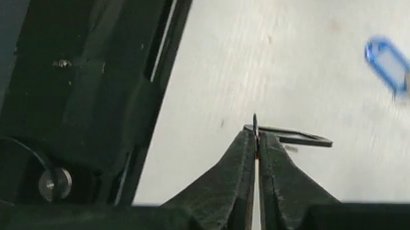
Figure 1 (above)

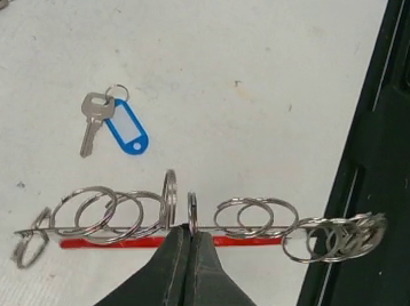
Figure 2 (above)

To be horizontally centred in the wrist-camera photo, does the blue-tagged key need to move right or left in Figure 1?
left

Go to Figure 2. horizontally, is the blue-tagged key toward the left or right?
left

